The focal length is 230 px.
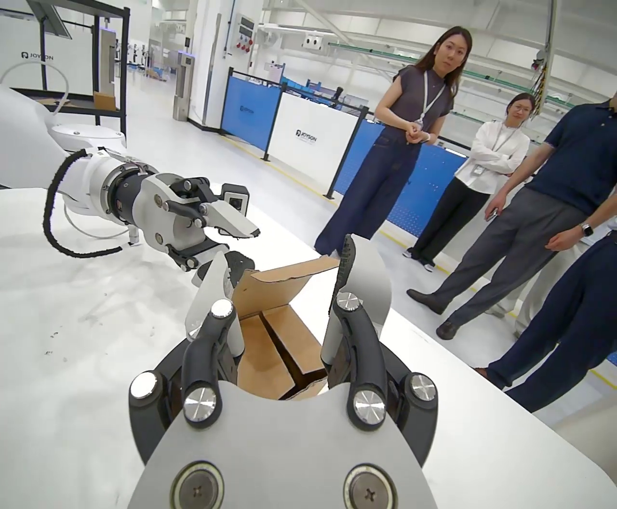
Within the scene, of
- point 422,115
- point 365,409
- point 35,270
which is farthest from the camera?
point 422,115

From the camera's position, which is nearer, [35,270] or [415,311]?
[35,270]

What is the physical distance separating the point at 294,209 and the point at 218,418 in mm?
2412

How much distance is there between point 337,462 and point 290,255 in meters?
0.419

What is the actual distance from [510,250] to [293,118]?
3.110 meters

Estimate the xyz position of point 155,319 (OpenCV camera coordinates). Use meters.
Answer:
(-0.155, 0.078, 0.279)

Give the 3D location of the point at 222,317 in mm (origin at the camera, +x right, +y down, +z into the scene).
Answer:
(-25, 24, 88)

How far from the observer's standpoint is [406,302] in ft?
5.488

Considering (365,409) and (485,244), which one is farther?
(485,244)

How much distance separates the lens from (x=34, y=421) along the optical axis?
0.566 ft

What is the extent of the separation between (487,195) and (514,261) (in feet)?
2.469

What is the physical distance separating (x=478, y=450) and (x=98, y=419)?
1.325 feet

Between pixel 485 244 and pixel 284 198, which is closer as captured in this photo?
pixel 485 244

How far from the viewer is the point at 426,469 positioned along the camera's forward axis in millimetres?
222

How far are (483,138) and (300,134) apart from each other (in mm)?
2367

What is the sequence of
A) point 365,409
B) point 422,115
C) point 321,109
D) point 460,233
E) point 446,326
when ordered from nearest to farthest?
point 365,409
point 422,115
point 446,326
point 460,233
point 321,109

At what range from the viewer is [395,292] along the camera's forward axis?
1745mm

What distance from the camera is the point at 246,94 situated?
11.948 ft

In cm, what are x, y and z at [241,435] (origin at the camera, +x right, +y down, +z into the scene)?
(-1.1, 4.4, 5.5)

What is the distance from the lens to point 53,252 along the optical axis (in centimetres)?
30.9

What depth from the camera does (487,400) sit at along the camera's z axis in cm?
31.0

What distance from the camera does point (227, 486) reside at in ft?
0.157

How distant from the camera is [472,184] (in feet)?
5.314
